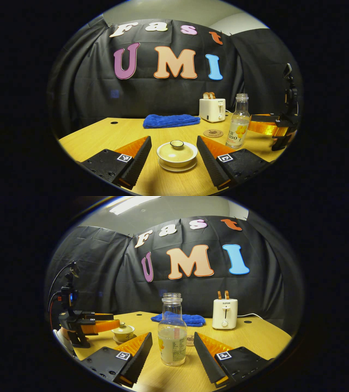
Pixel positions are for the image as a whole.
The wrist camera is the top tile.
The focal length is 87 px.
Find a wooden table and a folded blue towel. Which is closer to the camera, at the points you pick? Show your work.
Wooden table: at (114, 133), depth ≈ 30.9 cm
Folded blue towel: at (170, 120), depth ≈ 50.9 cm
Comparison: 30.9 < 50.9
Answer: wooden table
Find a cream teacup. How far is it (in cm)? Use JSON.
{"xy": [176, 155], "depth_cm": 12.5}
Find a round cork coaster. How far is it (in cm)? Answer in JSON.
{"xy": [213, 133], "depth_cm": 32.2}
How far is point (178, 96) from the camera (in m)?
0.655
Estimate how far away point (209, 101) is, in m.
0.492
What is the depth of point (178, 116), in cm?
61.0
